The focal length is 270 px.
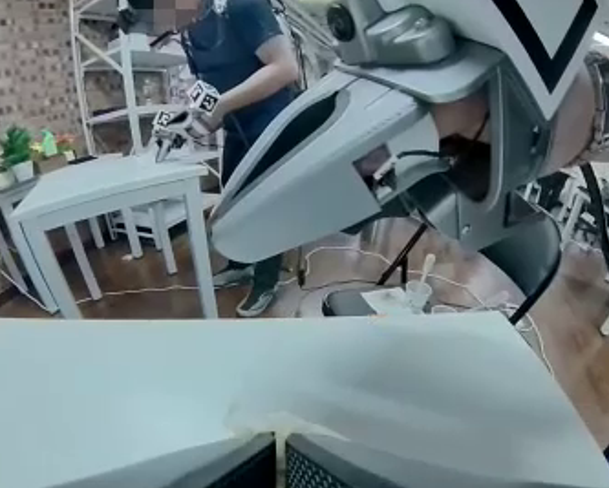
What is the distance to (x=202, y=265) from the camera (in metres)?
0.981

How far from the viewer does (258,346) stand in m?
0.184

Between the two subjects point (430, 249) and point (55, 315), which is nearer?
point (55, 315)

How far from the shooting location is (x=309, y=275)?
5.680 feet

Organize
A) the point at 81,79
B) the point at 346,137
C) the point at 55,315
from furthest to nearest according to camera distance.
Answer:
the point at 81,79 > the point at 55,315 > the point at 346,137

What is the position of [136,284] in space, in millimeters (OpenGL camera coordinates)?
(-1050, -221, -1546)

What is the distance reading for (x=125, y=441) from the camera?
10.8 cm

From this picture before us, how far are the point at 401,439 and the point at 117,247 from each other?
7.891ft

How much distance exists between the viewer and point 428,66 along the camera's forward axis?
0.323 feet

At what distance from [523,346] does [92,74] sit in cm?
270.5

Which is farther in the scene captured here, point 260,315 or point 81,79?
point 81,79

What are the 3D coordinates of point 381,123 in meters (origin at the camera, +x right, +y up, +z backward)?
(0.027, 0.043, -0.096)

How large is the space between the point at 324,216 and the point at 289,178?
0.070ft

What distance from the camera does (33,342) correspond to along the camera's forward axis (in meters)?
0.163

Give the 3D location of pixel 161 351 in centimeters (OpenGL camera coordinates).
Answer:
(-10.2, -7.4, -17.1)

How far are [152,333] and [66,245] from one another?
2274 mm

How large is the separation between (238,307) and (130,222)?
1041 millimetres

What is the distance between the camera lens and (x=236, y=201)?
0.123 metres

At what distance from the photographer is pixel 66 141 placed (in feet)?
4.435

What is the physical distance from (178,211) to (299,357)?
2.318m

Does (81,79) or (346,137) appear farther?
(81,79)

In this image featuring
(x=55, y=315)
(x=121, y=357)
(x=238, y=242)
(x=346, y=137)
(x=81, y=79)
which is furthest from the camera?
(x=81, y=79)

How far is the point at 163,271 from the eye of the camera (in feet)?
5.558
